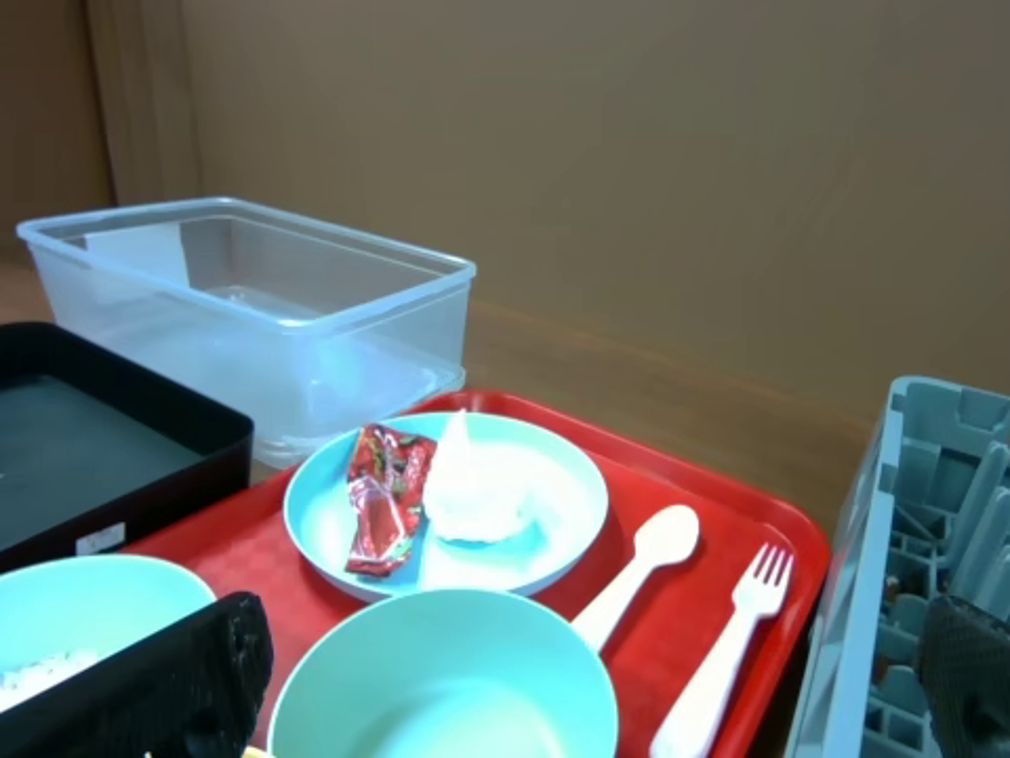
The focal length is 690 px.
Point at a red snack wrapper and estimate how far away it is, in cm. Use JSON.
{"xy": [394, 453], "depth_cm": 43.4}
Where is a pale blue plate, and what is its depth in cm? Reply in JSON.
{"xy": [455, 674], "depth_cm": 29.1}
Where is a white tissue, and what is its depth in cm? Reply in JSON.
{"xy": [472, 485], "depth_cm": 39.8}
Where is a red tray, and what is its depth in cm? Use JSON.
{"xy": [230, 540], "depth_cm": 37.0}
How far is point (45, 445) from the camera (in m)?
0.430
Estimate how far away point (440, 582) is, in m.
0.352
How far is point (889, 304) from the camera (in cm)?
57.1
